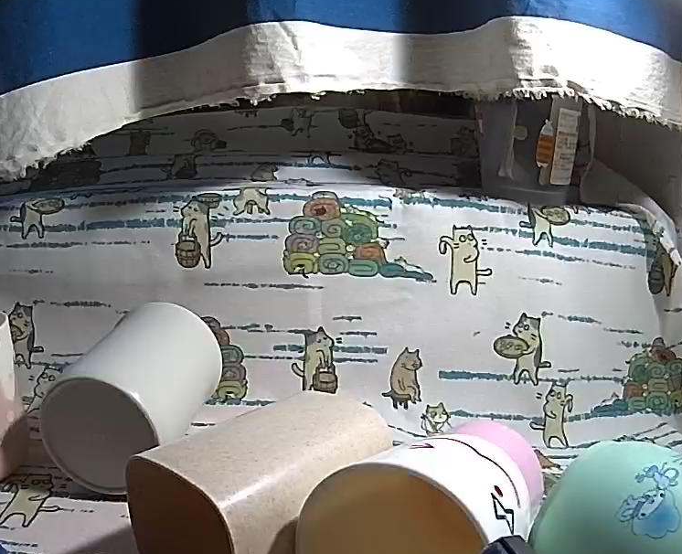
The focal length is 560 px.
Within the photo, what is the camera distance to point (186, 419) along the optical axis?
0.29 meters

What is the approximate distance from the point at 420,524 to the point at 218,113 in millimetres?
464

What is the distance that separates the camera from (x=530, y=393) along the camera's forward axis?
1.325 ft

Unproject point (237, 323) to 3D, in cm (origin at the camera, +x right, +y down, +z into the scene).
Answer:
(-7.5, 3.3, 40.3)

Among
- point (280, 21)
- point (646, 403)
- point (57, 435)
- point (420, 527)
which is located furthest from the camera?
point (646, 403)

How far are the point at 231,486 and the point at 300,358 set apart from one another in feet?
0.75

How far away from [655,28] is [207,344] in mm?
392

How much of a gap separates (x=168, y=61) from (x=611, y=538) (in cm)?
36.1

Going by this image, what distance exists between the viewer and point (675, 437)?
37.1cm

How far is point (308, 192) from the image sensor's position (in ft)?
1.33

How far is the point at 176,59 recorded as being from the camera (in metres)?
0.35

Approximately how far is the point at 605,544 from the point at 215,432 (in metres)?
0.16

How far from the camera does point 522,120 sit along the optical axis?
1.303ft

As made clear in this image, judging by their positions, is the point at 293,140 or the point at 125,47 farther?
the point at 293,140

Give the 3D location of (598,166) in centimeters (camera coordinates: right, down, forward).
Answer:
(24.5, -11.1, 48.9)

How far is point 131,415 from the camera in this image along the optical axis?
0.26m

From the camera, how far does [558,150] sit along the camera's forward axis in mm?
401

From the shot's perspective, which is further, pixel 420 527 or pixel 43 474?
pixel 43 474

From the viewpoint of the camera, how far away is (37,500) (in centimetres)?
25.5

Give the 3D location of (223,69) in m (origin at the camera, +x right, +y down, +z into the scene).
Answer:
(-0.068, -0.133, 0.332)

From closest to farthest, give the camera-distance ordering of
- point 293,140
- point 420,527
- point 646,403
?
1. point 420,527
2. point 646,403
3. point 293,140

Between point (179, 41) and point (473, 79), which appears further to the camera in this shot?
point (473, 79)

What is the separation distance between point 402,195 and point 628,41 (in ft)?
0.68
